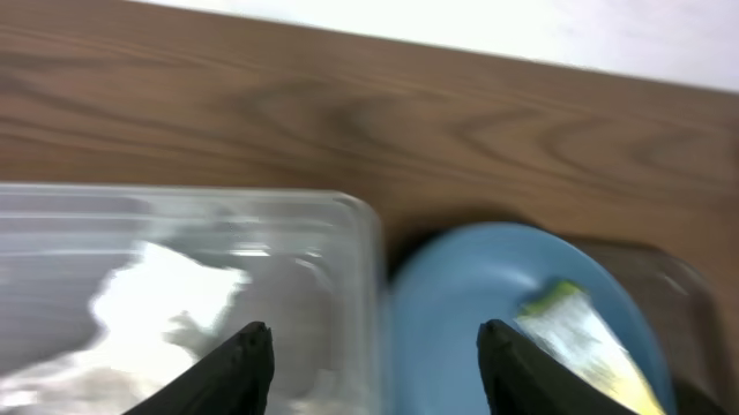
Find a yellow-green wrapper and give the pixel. column 583, row 334
